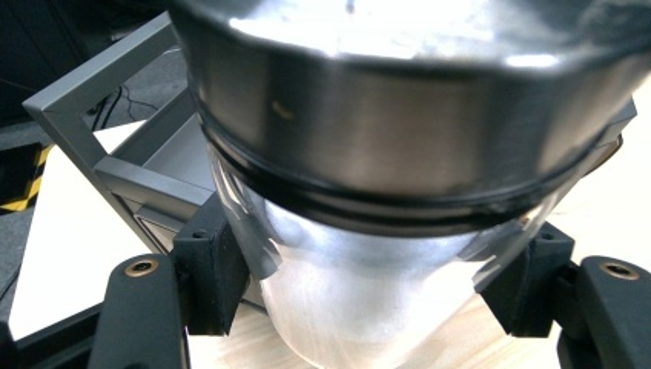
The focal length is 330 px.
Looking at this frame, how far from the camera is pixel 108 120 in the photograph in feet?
5.118

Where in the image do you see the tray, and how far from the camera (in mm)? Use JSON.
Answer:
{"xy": [115, 165], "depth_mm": 166}

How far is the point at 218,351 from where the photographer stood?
0.241 metres

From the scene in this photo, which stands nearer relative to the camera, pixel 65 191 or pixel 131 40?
pixel 131 40

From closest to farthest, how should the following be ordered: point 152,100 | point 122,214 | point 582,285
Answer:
point 582,285 → point 122,214 → point 152,100

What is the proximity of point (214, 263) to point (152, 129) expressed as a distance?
0.497 feet

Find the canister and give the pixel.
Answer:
(384,191)

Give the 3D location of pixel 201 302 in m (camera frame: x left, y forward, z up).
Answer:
(0.027, 0.073, -0.026)

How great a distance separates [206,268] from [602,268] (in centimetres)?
7.9

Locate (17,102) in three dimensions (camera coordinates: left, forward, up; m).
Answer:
(1.279, 1.378, 0.342)

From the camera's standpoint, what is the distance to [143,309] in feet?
0.174

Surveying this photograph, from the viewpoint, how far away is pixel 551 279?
0.239 ft

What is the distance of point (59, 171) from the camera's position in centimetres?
36.5

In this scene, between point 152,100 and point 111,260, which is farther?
point 152,100

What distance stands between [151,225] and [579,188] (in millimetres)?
400

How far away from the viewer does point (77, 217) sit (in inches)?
12.69

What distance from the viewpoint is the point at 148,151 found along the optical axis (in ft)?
0.630

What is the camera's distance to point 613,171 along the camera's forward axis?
36.4 cm

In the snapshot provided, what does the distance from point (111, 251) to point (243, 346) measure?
15.4 centimetres
